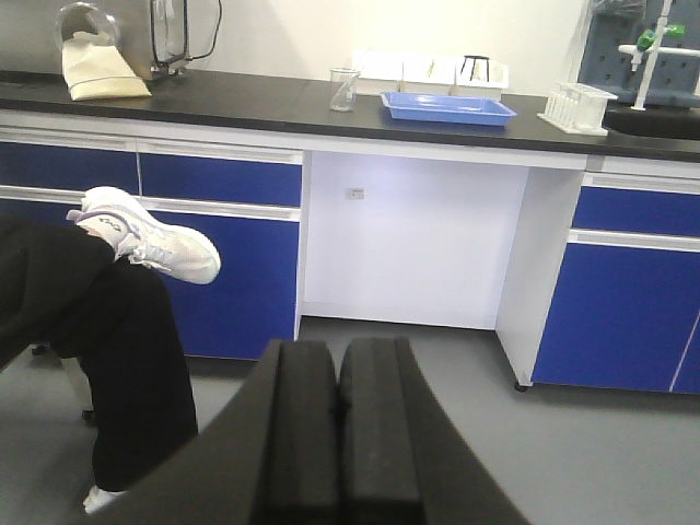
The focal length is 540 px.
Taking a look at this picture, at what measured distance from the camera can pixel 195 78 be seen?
1.727 meters

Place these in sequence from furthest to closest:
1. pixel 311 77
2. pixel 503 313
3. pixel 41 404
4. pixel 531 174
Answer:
pixel 311 77
pixel 503 313
pixel 531 174
pixel 41 404

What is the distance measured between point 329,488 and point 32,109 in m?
1.396

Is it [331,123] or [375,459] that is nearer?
[375,459]

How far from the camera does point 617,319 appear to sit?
1.423 m

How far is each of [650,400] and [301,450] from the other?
1824 millimetres

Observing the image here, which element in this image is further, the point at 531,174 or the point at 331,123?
the point at 531,174

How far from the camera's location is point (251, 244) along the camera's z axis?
54.02 inches

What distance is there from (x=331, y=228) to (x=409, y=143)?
551mm

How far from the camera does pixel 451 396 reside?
155.4 centimetres

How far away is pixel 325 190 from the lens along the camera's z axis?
5.511 ft

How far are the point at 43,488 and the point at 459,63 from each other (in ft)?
5.082

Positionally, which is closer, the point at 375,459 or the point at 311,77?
the point at 375,459

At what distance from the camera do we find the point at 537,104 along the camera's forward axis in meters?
1.708

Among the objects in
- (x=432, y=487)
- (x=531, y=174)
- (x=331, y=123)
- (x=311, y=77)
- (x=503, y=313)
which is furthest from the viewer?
(x=311, y=77)

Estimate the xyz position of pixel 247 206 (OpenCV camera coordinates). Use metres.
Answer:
(-0.223, -0.081, 1.332)

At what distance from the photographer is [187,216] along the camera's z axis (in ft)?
4.416

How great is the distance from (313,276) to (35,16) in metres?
1.054

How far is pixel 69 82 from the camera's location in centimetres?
127.7

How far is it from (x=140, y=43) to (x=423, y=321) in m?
1.212

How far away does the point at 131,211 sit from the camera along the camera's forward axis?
3.108 feet

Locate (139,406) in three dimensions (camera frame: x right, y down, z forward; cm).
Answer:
(-35.1, 29.7, 95.7)

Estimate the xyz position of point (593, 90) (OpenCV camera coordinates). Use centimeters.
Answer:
(63.6, -37.0, 134.9)
